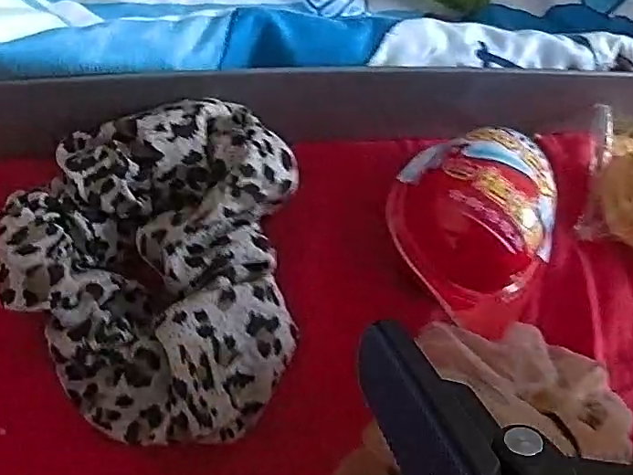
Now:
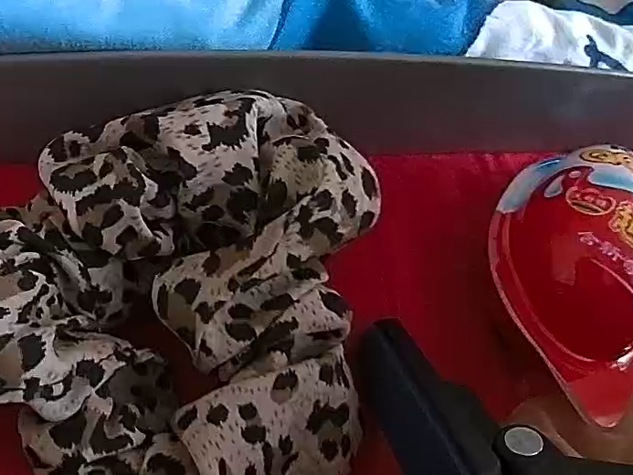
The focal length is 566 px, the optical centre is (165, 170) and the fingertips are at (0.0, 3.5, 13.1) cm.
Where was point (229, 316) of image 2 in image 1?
[187, 252]
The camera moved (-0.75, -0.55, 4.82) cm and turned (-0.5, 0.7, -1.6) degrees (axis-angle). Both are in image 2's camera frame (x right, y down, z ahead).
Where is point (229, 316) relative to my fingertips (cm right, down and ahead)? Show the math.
Match in image 1: (187, 252)
Lens distortion: small
With the camera's turn undone = (187, 252) rotated by (0.5, -0.7, 1.6) degrees = (178, 247)
Disparity in y = 247 - 316 = -69 px
Pixels from centre = 247 - 170 = 77 px
Depth = (focal length * move down - pixels from centre * move ahead) / disparity = (566 * (-0.55) - 77 * 4.82) / (-69) = (-311.3 - 371.14) / (-69) = -682.44 / (-69) = 9.9 cm
Right of the camera = (x - centre x) * depth / focal length = (229 - 165) * 9.9 / 566 = 1.1 cm
Down from the camera = (y - centre y) * depth / focal length = (316 - 170) * 9.9 / 566 = 2.6 cm
From the fingertips = (right, down, depth) - fingertips = (1.1, 2.6, 9.9) - (0.0, 3.5, 13.1) = (1.1, -0.9, -3.2) cm
Would the fingertips close on that exact spot? maybe
